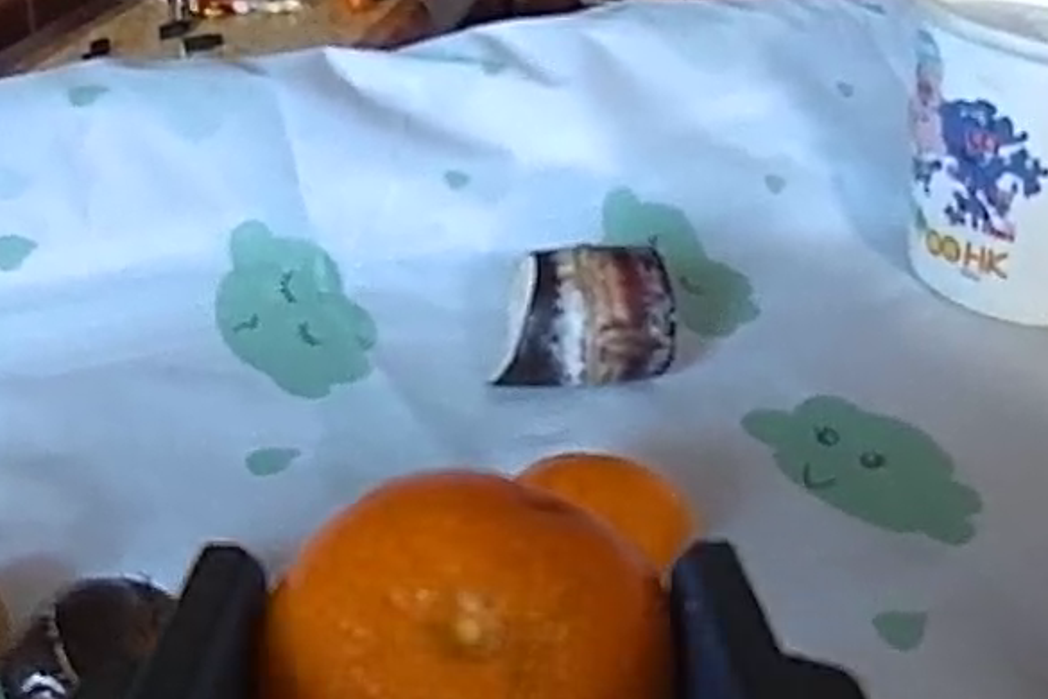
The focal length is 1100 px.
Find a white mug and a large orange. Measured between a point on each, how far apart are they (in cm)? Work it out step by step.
White mug: pixel (1039, 117), depth ≈ 28.3 cm
Large orange: pixel (463, 642), depth ≈ 9.8 cm
Gap across the image ≈ 18.6 cm
Depth gap = 28.3 − 9.8 = 18.5 cm
Total distance = √(gap across the image² + depth gap²) = √(18.6² + 18.5²) = 26.2 cm
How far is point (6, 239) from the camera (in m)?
0.313
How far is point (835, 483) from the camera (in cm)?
25.4
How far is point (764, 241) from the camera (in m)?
0.364
